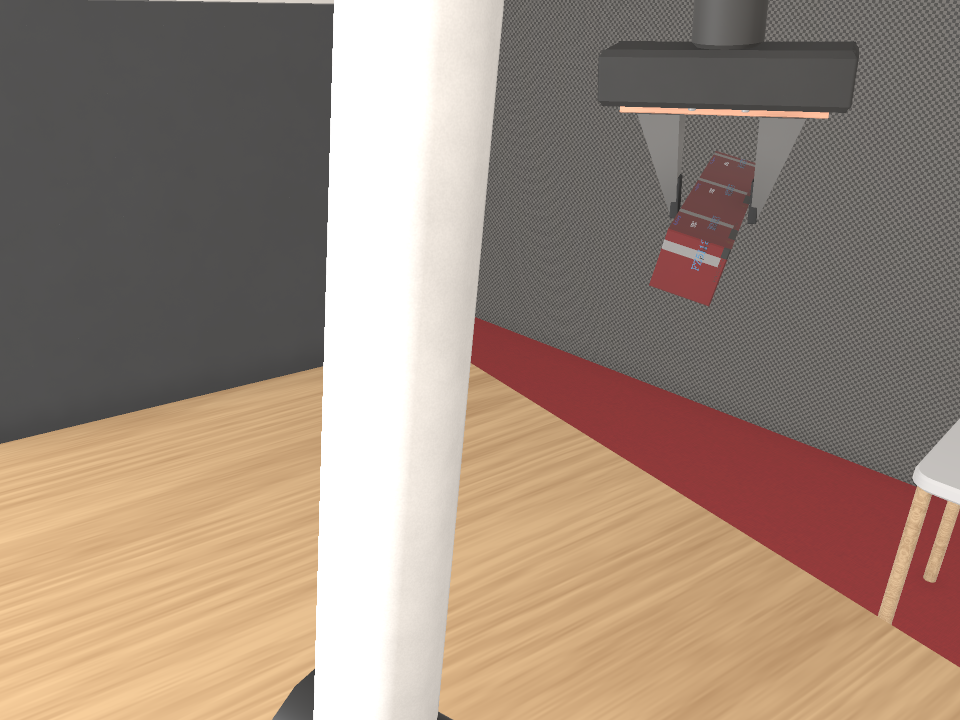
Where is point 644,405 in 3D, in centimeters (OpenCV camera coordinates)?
(54.6, 15.1, 281.6)

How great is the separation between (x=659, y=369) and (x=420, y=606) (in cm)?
267.2

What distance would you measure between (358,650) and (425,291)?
0.481ft

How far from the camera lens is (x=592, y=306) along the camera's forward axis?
3042 mm

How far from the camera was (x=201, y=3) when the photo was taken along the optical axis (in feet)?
2.481

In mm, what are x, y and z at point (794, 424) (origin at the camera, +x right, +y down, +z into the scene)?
(975, 200, 2632)

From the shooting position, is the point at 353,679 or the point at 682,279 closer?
the point at 353,679

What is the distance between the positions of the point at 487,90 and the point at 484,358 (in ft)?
9.300

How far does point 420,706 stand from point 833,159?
7.621ft

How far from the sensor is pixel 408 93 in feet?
0.840

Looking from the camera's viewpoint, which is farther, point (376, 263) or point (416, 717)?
point (416, 717)

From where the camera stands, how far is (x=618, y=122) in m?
2.757

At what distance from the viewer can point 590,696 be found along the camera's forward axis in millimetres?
544

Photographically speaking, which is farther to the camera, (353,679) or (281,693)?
(281,693)

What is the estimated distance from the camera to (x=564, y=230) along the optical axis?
3032mm

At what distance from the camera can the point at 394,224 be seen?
0.885ft

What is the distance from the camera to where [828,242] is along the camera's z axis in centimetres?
240.2

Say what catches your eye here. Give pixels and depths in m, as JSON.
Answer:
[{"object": "box", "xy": [705, 230], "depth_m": 0.528}]
